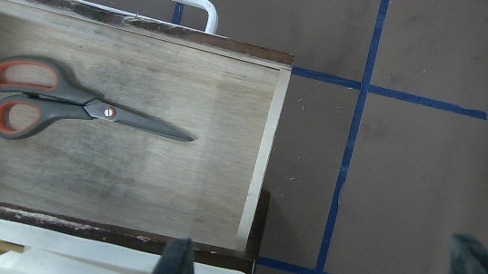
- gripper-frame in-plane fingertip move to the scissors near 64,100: 22.0 centimeters to the left; 2.9 centimeters up.
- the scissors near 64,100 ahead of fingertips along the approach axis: 23.1 centimeters.
